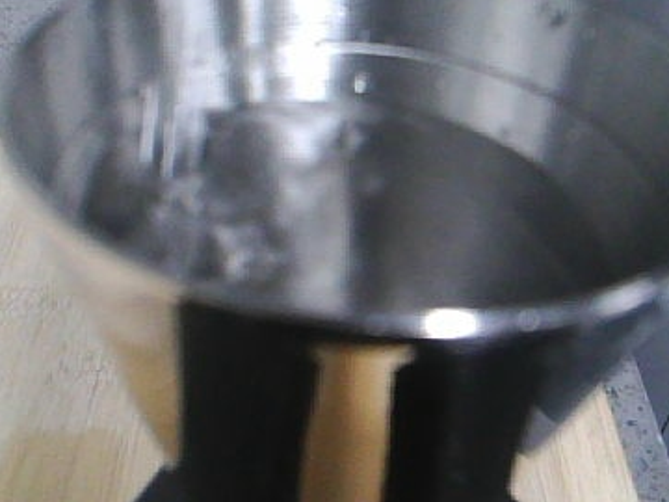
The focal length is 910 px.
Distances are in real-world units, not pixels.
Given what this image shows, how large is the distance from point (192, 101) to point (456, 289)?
0.132 ft

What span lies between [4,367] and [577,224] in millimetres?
157

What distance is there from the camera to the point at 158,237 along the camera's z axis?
0.112m

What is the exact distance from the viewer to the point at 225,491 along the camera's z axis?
7.2cm

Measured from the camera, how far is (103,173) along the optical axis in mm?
103

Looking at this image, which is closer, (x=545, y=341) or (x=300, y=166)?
(x=545, y=341)

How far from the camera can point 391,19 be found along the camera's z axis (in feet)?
0.370

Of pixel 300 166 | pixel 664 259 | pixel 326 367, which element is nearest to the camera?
pixel 326 367

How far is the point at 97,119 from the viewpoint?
0.332ft

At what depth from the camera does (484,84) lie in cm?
11.3

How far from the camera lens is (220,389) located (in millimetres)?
65

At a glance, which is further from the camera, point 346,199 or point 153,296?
point 346,199

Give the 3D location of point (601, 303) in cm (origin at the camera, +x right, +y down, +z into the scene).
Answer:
(1.9, 0.4, 6.7)

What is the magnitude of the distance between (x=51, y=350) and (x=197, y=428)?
0.548ft

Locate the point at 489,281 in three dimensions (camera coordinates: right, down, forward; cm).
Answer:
(1.9, 0.4, 11.4)

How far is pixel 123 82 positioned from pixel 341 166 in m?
0.030

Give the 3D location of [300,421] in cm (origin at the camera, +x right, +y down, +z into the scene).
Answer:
(-0.2, 1.1, 6.1)

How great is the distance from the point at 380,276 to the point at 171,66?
0.037m

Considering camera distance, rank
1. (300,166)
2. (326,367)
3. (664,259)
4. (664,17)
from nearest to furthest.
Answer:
1. (326,367)
2. (664,259)
3. (300,166)
4. (664,17)

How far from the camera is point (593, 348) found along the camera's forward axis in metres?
0.069

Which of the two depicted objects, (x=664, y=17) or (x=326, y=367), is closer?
(x=326, y=367)

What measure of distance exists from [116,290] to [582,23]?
6.5 centimetres

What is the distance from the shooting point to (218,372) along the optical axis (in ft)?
0.209
